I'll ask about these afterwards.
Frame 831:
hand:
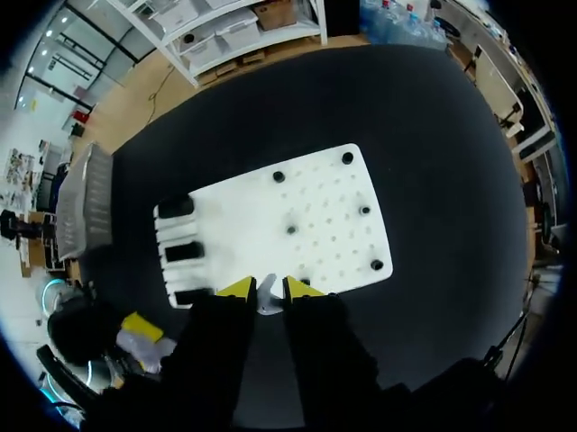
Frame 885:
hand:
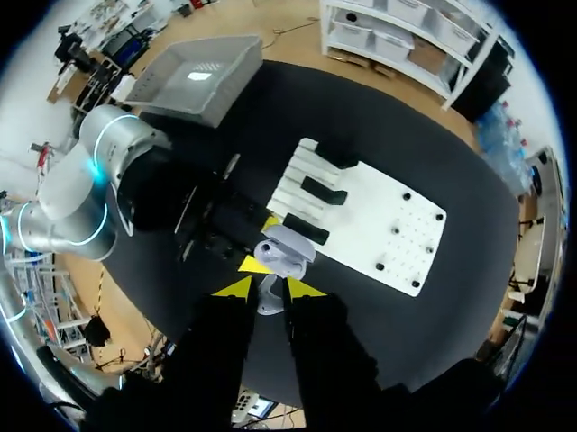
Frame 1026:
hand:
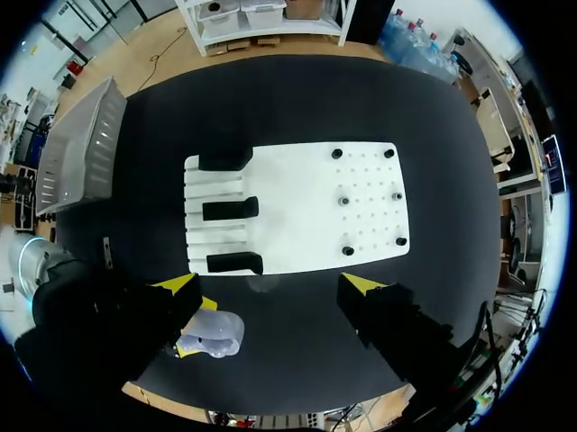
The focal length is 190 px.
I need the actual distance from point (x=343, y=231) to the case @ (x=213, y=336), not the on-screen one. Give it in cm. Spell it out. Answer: eighteen centimetres
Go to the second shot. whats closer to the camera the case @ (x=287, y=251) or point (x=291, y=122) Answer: the case @ (x=287, y=251)
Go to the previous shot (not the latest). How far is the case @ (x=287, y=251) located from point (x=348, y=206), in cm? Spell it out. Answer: sixteen centimetres
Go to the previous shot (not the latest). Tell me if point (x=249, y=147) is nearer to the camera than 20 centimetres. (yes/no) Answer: no
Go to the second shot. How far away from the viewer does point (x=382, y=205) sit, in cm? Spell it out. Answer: twenty-seven centimetres
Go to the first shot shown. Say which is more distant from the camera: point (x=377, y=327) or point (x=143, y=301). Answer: point (x=143, y=301)
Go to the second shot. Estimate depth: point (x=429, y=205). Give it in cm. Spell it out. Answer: twenty-five centimetres
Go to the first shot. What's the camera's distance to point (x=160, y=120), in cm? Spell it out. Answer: twenty-nine centimetres
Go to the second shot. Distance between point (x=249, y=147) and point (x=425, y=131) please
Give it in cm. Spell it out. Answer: thirty-five centimetres
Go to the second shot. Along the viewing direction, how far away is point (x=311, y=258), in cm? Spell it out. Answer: sixteen centimetres
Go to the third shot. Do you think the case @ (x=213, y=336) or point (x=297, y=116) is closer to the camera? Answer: the case @ (x=213, y=336)
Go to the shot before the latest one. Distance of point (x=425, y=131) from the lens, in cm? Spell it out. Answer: twenty-seven centimetres
